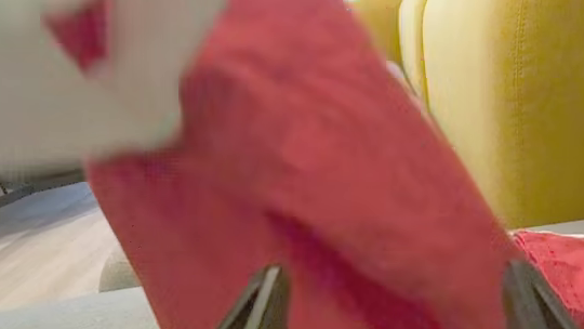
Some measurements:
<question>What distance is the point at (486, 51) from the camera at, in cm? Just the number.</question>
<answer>67.0</answer>
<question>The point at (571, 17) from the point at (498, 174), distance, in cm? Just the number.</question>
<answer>20.7</answer>
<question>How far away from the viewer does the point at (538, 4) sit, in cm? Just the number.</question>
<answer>57.9</answer>
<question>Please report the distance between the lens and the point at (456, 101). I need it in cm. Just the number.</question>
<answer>96.6</answer>
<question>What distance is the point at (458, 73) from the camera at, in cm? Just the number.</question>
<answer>92.7</answer>
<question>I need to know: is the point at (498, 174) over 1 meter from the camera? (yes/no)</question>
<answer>No</answer>
